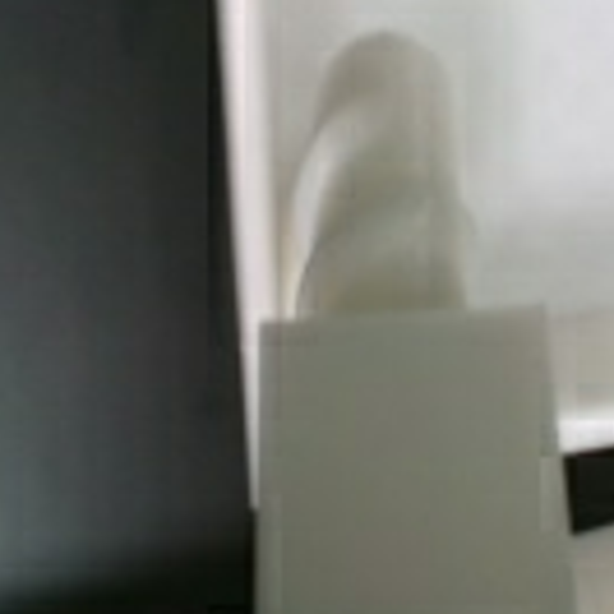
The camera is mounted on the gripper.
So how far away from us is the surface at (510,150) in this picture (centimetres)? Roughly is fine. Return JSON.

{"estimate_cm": 18}

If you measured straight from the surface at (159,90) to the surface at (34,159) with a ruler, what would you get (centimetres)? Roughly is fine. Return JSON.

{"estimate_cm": 3}

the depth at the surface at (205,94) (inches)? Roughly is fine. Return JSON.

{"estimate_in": 7}

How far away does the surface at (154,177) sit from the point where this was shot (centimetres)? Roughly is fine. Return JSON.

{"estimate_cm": 18}

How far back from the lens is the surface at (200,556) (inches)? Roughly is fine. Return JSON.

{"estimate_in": 8}

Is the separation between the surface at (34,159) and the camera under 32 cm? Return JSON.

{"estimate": true}

